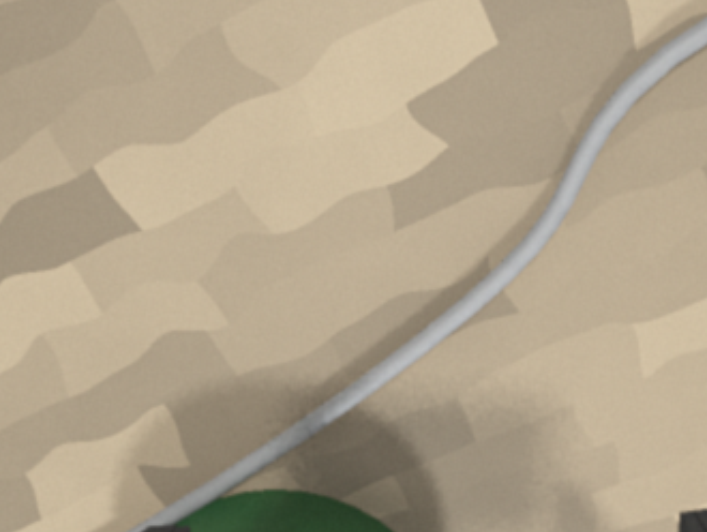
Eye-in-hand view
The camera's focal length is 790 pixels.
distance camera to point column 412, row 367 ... 21.8 centimeters
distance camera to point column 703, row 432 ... 21.2 centimeters
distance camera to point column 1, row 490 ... 24.3 centimeters
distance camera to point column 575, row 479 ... 22.0 centimeters
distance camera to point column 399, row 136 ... 20.2 centimeters
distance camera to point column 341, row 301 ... 21.5 centimeters
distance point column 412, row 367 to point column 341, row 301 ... 2.7 centimeters
